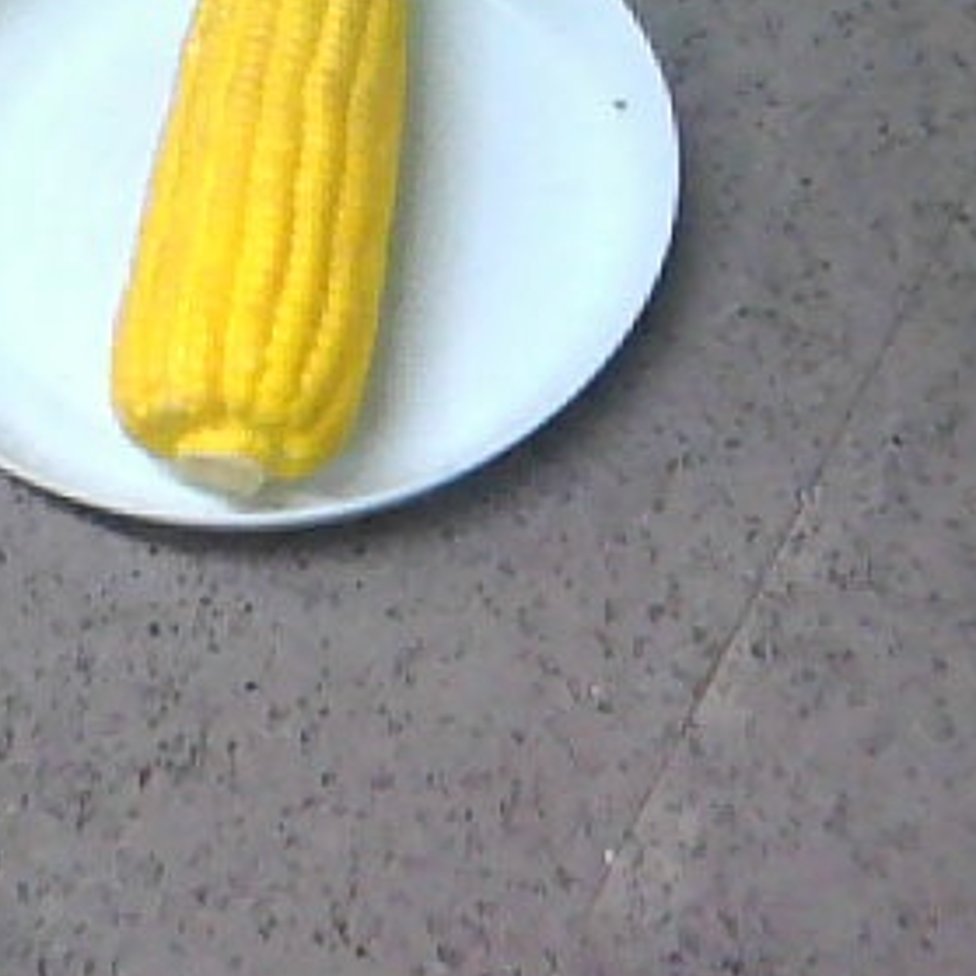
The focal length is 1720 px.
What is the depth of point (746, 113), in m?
0.410
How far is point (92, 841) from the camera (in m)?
0.335
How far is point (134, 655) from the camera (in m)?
0.351
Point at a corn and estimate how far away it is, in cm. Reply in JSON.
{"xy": [267, 159], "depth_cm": 34.5}
